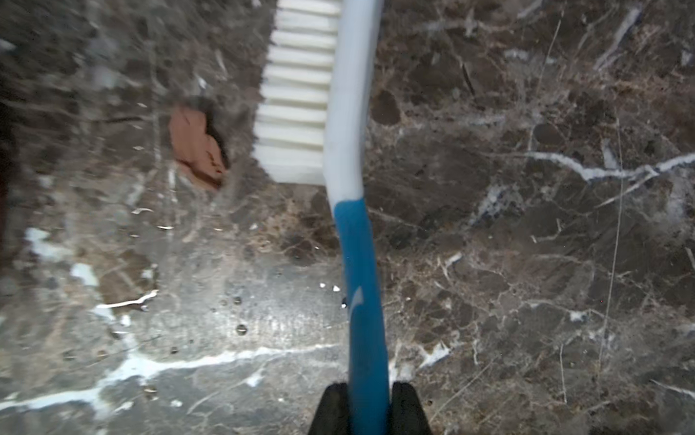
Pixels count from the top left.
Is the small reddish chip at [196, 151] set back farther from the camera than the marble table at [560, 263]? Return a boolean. false
